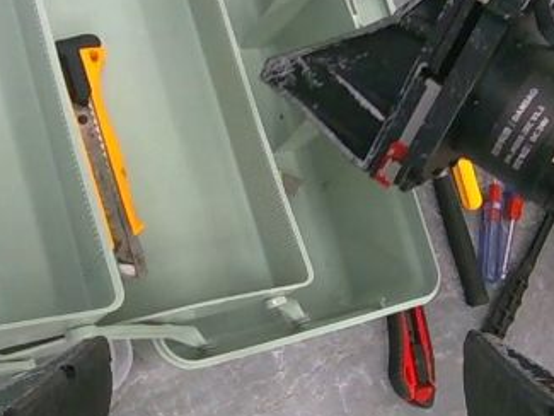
- Give an estimate of the distance between pixel 336,80 and pixel 525,80. Report lengths in millimetres. A rough figure will do.
- About 85 millimeters.
- How far is pixel 525,80 from me, looking through this camera (millimetres)? A rough figure will do.
- About 251 millimeters.
- How far is pixel 484,403 located from pixel 333,74 (millimetres)? A rough figure will do.
- About 201 millimeters.
